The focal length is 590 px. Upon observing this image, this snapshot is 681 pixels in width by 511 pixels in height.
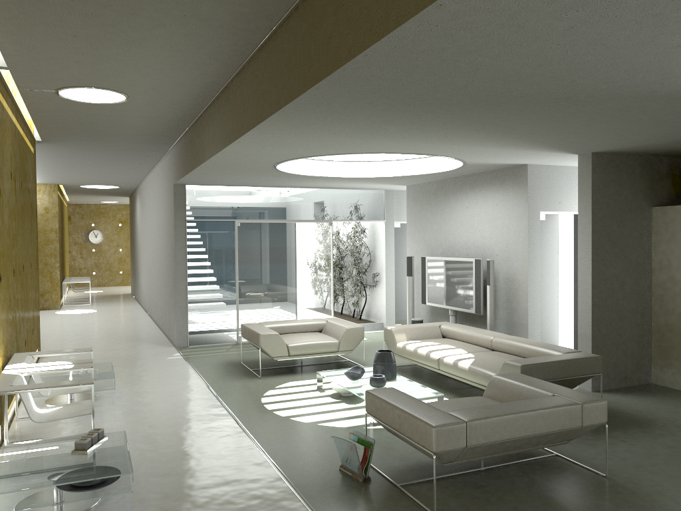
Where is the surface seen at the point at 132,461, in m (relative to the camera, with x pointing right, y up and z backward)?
(-1.66, -1.65, -4.71)

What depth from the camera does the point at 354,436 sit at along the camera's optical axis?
4.48 metres

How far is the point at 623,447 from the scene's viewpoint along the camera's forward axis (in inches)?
193

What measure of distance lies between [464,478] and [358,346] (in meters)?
5.38

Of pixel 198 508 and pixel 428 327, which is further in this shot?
pixel 428 327

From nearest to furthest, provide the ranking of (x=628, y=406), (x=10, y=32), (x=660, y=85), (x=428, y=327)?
1. (x=660, y=85)
2. (x=10, y=32)
3. (x=628, y=406)
4. (x=428, y=327)

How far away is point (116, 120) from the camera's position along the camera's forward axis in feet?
24.5

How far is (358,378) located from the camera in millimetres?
6462

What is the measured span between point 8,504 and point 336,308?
1015 centimetres

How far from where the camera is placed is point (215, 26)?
168 inches

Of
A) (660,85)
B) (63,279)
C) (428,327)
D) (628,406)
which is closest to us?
(660,85)

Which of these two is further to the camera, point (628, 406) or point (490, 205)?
point (490, 205)

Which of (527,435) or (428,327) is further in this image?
(428,327)

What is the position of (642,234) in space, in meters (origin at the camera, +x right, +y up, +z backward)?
(3.56, 0.25, -6.94)

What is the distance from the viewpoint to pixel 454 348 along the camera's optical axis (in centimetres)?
712

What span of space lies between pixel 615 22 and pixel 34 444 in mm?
4493

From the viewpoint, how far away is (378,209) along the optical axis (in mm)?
11177

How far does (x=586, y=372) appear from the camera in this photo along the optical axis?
18.9ft

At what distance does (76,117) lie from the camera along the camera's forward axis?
7293 mm

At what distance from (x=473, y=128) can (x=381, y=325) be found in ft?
22.2

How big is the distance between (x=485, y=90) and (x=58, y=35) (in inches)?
124

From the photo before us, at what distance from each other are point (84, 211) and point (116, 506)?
21.2m

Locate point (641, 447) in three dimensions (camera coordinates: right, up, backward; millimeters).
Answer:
(2501, -1595, -4902)
